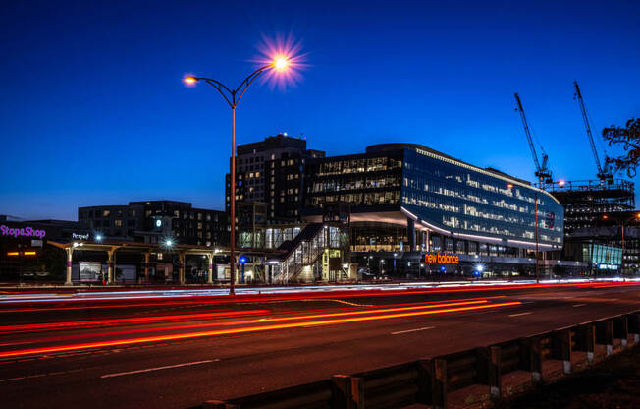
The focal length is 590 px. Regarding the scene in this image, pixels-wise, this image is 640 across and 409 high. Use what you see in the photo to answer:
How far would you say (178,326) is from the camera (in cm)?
1933

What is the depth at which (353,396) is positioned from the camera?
5781 millimetres

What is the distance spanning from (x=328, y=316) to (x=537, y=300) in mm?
18938

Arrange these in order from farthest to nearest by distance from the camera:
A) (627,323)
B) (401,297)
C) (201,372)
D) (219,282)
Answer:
(219,282)
(401,297)
(627,323)
(201,372)

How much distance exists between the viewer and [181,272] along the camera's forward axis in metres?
59.4

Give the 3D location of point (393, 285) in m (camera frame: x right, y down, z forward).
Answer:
(7.34, 8.13, 59.66)

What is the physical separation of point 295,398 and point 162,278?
65.9 meters

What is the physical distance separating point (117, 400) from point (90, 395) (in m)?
0.58

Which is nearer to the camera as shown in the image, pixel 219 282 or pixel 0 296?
pixel 0 296

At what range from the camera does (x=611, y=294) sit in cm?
4641

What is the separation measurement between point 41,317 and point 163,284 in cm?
4203

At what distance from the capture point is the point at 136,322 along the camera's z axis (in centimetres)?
2006

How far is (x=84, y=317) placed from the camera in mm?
20062

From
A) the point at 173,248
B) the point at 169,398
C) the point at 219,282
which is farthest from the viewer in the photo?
the point at 219,282

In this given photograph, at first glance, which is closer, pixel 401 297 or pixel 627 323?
pixel 627 323

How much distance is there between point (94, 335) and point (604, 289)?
178ft

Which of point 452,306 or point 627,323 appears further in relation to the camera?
point 452,306

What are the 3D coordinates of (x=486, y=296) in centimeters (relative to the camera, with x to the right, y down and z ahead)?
(1173, 647, 4188)

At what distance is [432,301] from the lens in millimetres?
34844

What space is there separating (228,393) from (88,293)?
3048cm

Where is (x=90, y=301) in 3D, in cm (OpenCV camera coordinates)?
(-942, 397, 2442)

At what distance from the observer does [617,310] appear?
28812 mm

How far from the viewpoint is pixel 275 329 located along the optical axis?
19.2m
